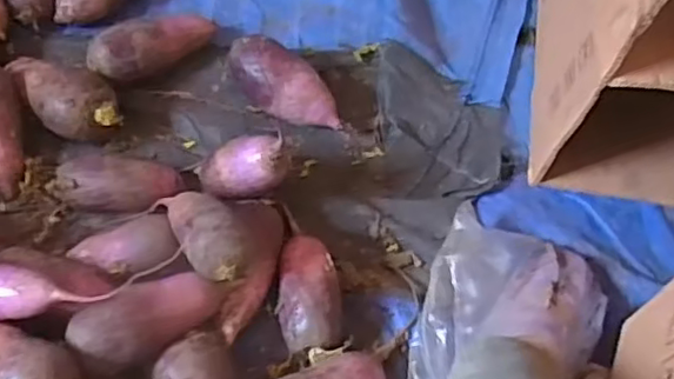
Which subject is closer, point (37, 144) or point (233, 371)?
point (233, 371)

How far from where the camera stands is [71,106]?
79.0 cm

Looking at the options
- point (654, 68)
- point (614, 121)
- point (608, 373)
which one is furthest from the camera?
point (614, 121)

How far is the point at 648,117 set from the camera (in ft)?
2.872

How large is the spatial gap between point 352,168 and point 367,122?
7.0cm

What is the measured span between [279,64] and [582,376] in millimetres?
473

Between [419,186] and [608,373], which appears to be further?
[419,186]

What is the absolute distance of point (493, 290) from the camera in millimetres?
754

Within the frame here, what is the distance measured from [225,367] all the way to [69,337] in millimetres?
147

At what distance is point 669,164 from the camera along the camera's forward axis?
0.919 metres

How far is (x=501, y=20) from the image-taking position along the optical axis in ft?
3.173

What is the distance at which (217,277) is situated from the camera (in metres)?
0.660

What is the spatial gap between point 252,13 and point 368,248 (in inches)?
15.03

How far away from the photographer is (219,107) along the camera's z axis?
2.961 ft

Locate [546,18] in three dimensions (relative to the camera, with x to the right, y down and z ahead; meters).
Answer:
(0.271, -0.222, 0.943)

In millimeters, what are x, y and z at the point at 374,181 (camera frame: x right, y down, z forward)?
(44, -8, 854)

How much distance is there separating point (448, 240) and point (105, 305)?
1.193 feet

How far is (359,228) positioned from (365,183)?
0.229 ft

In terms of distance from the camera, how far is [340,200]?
2.675ft

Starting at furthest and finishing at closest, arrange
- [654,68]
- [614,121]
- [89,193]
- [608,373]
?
[614,121]
[89,193]
[608,373]
[654,68]

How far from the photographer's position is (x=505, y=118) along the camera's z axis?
900mm

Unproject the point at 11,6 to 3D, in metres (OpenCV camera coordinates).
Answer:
(-0.410, -0.229, 0.881)
